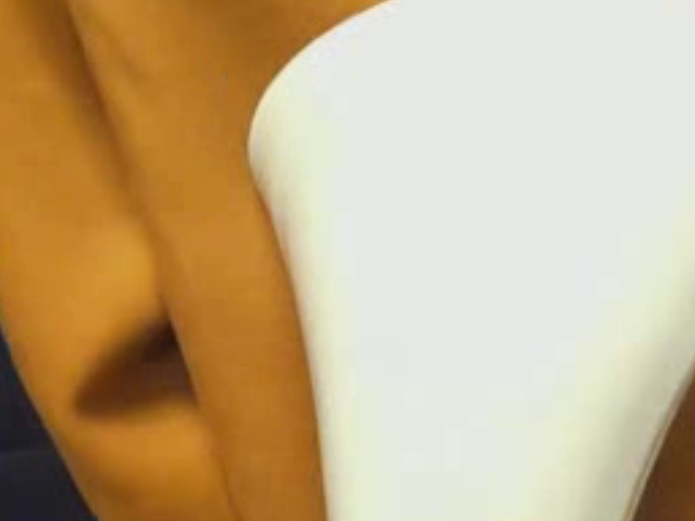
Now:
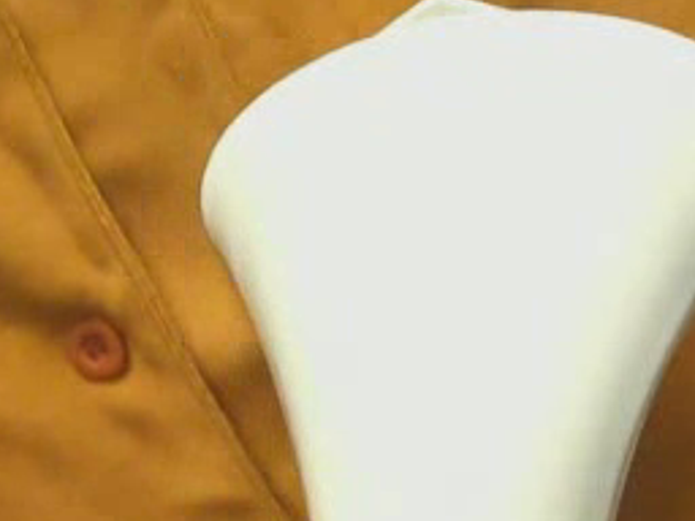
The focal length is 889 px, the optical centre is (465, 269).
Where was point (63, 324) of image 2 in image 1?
out of view
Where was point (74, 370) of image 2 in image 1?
out of view
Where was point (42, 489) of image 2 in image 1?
out of view
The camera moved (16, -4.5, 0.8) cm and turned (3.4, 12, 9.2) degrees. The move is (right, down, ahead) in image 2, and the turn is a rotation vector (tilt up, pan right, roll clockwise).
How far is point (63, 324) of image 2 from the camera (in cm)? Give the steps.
In image 1: out of view, so can't triangulate
Estimated depth ~ 19.4 cm
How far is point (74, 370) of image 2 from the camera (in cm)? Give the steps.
In image 1: out of view, so can't triangulate
Estimated depth ~ 19.7 cm
